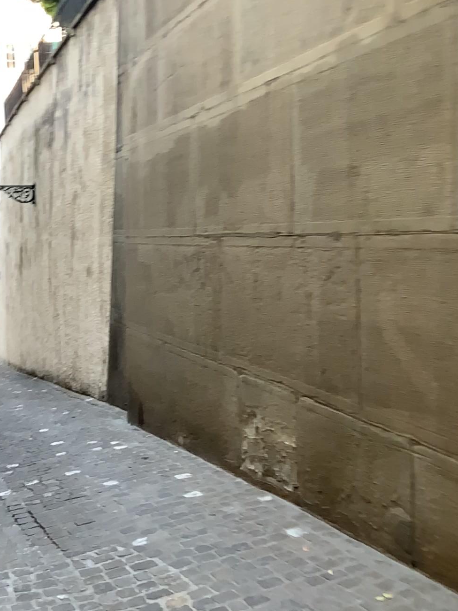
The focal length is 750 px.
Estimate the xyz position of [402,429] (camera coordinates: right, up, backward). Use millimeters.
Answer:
(768, -549, -3368)

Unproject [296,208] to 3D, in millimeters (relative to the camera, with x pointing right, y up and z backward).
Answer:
(373, 536, -4096)

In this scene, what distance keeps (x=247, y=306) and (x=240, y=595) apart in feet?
6.62

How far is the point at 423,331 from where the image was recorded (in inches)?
125

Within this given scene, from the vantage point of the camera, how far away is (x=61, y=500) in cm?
472

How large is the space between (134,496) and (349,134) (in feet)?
8.47

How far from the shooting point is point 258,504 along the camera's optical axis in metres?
4.41

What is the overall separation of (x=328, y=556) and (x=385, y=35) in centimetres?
237

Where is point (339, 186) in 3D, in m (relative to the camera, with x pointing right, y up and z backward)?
(0.55, 0.59, -3.69)

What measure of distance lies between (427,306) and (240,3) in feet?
8.33

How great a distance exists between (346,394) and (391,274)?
747 millimetres

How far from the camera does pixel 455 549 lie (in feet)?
10.0

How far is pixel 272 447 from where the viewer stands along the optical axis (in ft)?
15.2

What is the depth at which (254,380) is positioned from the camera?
15.8 ft

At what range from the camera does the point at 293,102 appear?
4050mm

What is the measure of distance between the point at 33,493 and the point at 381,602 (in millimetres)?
2657

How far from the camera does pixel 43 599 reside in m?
3.31

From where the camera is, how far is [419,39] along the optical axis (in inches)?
120
